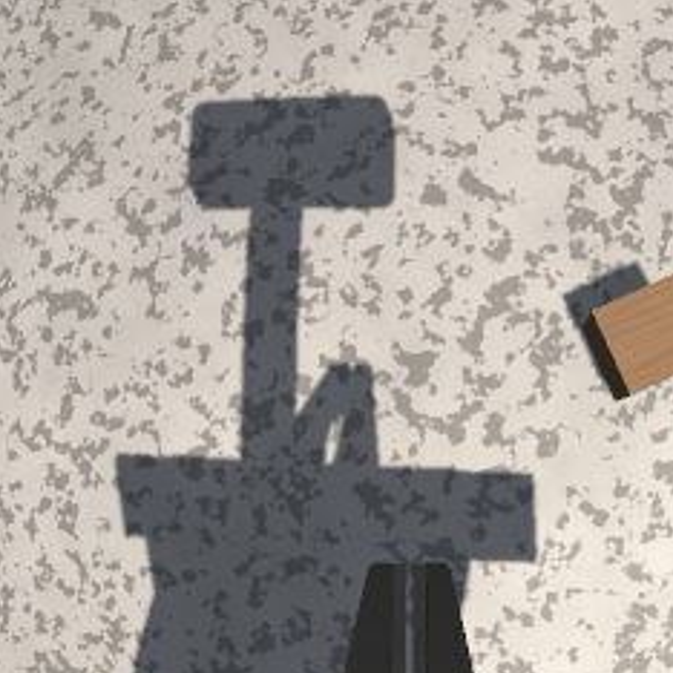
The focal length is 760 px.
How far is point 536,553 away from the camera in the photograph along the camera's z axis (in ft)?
0.778

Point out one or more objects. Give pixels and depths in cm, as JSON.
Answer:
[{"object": "block", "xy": [645, 337], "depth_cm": 20.8}]

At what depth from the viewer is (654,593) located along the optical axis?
226 millimetres

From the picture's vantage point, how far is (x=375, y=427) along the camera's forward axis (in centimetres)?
25.5

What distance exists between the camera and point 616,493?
23.4 centimetres

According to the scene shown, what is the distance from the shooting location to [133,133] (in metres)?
0.294

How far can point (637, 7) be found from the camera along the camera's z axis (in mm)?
256
